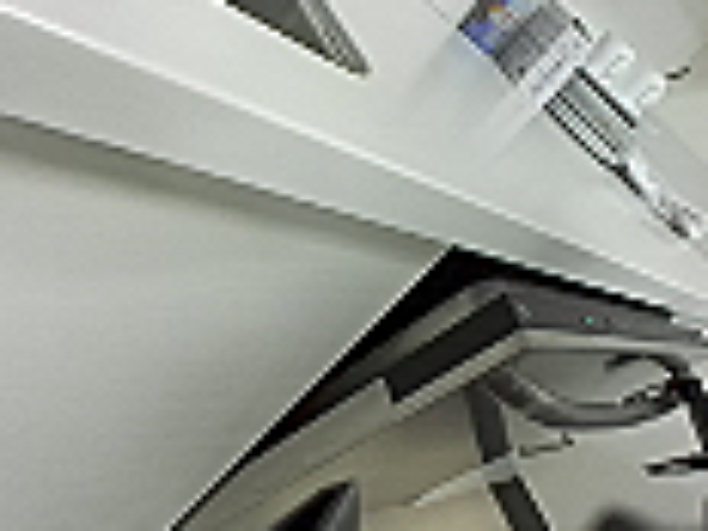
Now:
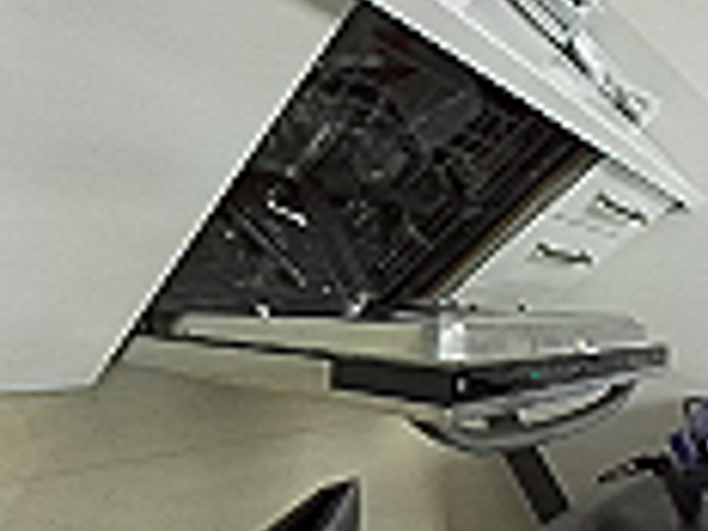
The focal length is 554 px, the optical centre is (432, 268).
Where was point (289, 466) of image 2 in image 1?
hidden
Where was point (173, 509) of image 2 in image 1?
out of view
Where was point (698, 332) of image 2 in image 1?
out of view
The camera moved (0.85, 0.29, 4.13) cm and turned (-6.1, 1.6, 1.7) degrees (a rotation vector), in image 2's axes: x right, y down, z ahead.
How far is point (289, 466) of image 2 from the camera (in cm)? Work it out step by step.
Match in image 1: hidden, so can't triangulate
Estimated depth ≈ 118.0 cm
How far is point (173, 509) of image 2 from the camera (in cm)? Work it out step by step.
Match in image 1: out of view, so can't triangulate
Estimated depth ≈ 97.2 cm
